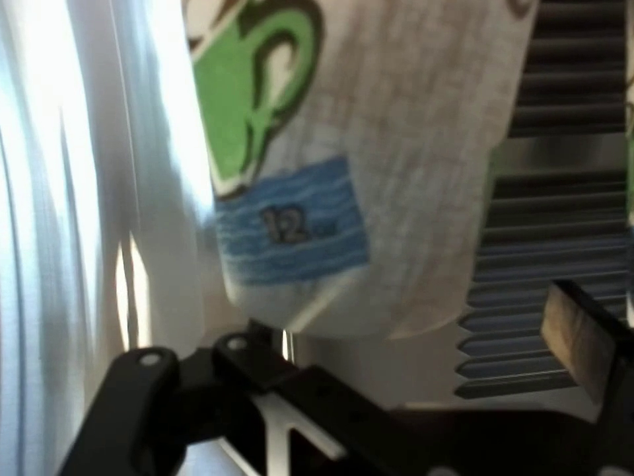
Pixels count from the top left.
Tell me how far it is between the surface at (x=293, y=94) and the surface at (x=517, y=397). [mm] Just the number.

199

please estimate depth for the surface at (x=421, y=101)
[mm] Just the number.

85

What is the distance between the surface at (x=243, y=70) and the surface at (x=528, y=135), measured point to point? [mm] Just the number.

139

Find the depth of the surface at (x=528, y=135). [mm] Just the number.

187

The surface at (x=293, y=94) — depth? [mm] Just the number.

84

